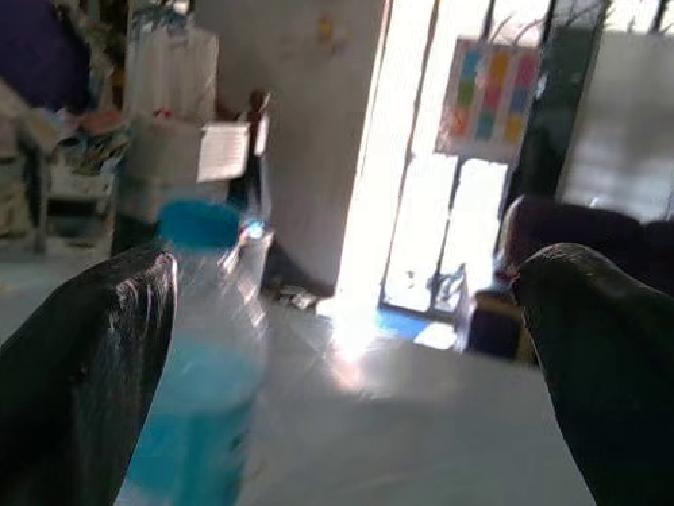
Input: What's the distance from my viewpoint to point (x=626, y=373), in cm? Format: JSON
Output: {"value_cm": 7.4}
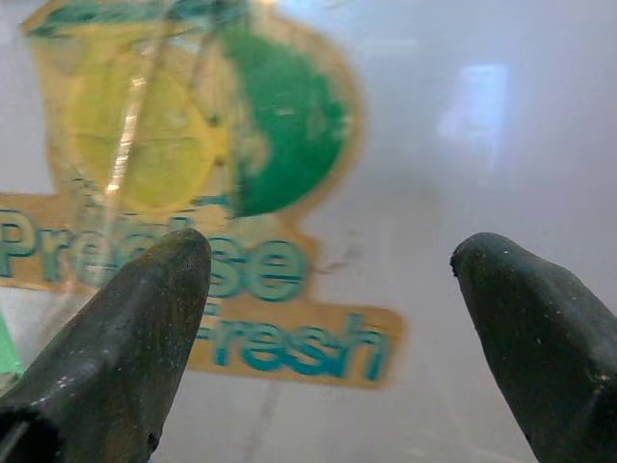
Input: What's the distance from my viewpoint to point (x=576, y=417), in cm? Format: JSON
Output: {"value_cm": 6.1}
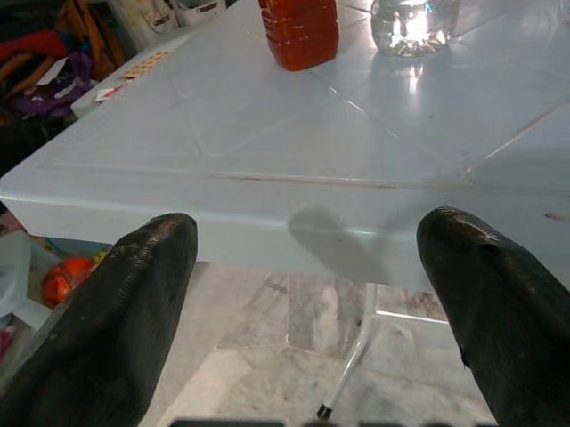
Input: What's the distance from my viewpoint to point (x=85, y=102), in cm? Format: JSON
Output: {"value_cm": 114.2}
